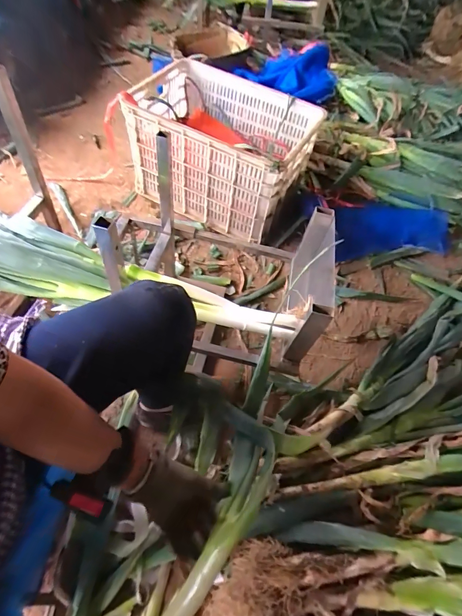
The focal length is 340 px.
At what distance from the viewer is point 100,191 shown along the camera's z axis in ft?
4.00

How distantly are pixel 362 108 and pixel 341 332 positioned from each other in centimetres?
93.9

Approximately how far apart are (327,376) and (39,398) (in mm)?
696

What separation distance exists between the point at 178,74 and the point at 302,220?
634 millimetres

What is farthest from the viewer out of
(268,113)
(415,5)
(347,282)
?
(415,5)

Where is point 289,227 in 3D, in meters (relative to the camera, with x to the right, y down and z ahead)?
(0.188, -0.255, 1.117)

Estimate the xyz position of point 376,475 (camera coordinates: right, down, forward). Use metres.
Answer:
(0.298, 0.344, 0.677)

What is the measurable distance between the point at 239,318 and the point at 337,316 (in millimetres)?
415

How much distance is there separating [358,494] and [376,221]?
0.92 meters

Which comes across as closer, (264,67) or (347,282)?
(347,282)

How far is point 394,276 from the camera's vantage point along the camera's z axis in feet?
3.55

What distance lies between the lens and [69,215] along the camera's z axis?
1.10 metres

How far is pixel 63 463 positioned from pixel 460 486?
746mm

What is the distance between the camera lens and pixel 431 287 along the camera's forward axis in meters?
1.07

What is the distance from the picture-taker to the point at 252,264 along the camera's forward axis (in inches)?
42.72

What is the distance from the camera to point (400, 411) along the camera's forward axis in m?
0.80

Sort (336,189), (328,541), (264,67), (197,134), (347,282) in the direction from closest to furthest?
(328,541)
(197,134)
(347,282)
(336,189)
(264,67)

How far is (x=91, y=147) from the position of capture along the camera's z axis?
135.5 cm

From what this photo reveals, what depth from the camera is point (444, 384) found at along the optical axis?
848 mm

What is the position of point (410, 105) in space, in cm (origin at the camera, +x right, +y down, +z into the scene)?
(64.4, -72.2, 128.4)

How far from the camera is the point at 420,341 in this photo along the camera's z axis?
931 mm

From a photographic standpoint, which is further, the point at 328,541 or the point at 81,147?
the point at 81,147

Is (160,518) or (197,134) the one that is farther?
(197,134)
